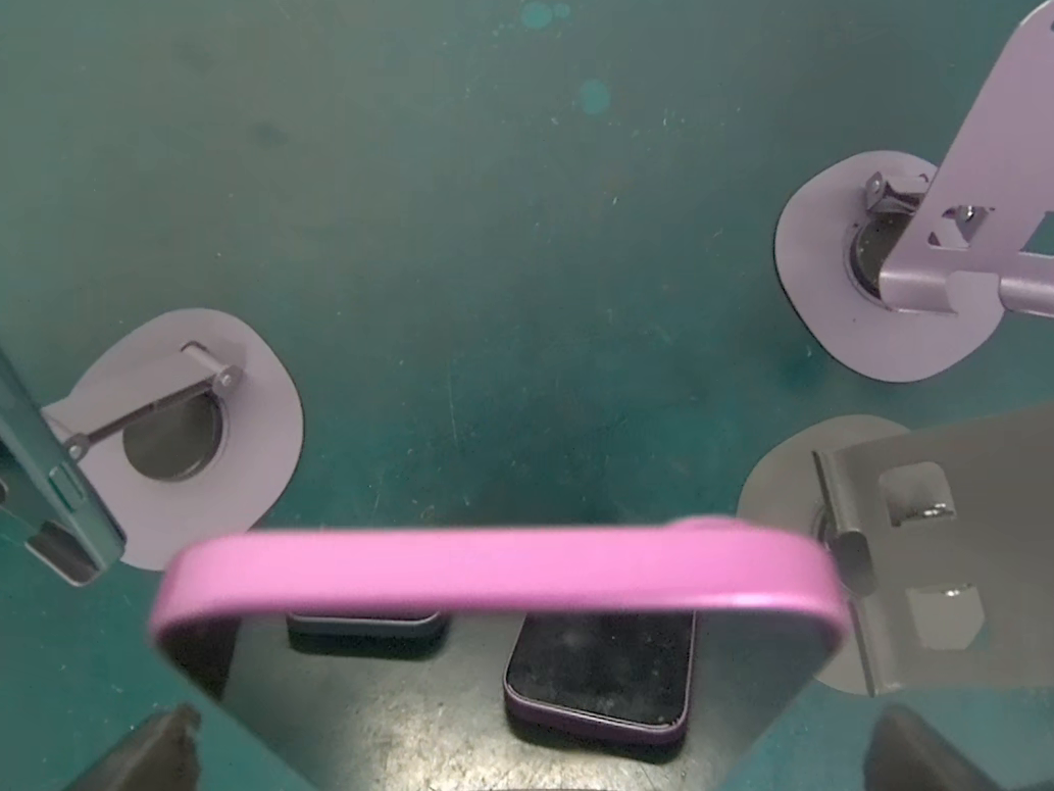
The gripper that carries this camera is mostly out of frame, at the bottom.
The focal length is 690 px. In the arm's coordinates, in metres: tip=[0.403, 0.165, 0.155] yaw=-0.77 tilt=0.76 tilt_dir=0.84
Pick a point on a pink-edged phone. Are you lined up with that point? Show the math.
Pink-edged phone: pixel (500, 580)
Spot straight below the gripper: (543, 646)
Offset right in the image ≈ 0.000 m
Offset up in the image ≈ 0.021 m
Image right, in the arm's axes = (cos(yaw), sin(yaw)) = (cos(-0.77), sin(-0.77)) = (0.718, -0.696)
Image up, in the arm's axes = (-sin(yaw), cos(yaw)) = (0.696, 0.718)
Move = offset right · image right + offset up · image up = 0.000 · (0.718, -0.696) + 0.021 · (0.696, 0.718) = (0.015, 0.015) m
Goal = tip + move = (0.403, 0.165) + (0.015, 0.015) = (0.418, 0.180) m
Distance to move = √(0.015² + 0.015²) = 0.021 m
Lined up (within 0.02 m)? 0.021 ≥ 0.02, so no
